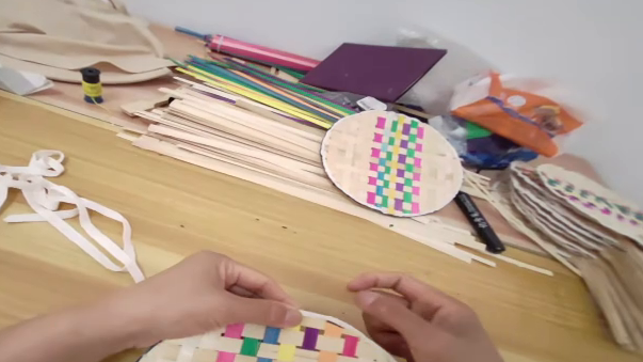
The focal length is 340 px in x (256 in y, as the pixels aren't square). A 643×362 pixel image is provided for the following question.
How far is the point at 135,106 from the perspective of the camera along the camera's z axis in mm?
401

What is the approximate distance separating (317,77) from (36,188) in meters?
0.485

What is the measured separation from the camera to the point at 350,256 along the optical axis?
35.7cm

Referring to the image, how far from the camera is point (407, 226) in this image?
0.430m

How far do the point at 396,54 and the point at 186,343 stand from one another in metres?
0.585

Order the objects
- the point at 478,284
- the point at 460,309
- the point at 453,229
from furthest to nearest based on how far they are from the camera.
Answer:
the point at 453,229 → the point at 478,284 → the point at 460,309

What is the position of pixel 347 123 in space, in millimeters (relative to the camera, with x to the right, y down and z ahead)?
(25, -93, 467)

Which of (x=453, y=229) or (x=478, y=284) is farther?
(x=453, y=229)

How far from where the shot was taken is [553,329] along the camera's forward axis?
403 millimetres

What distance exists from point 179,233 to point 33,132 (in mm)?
226

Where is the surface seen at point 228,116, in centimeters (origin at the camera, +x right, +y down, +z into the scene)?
(-11.6, -10.4, 41.6)

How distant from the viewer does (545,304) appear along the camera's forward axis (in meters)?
0.428

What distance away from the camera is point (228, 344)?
0.625 ft

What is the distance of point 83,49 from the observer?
0.444 m

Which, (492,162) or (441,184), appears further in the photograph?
(492,162)

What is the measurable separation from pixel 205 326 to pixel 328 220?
0.237 meters

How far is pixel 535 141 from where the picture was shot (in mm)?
598

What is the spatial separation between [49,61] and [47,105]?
115mm

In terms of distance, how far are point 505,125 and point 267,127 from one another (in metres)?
0.348

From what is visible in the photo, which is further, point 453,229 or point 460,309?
point 453,229

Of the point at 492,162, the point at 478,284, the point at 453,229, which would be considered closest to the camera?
the point at 478,284

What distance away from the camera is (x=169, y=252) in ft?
0.886

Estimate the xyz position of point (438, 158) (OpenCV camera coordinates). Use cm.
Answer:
(13.9, -3.3, 49.9)
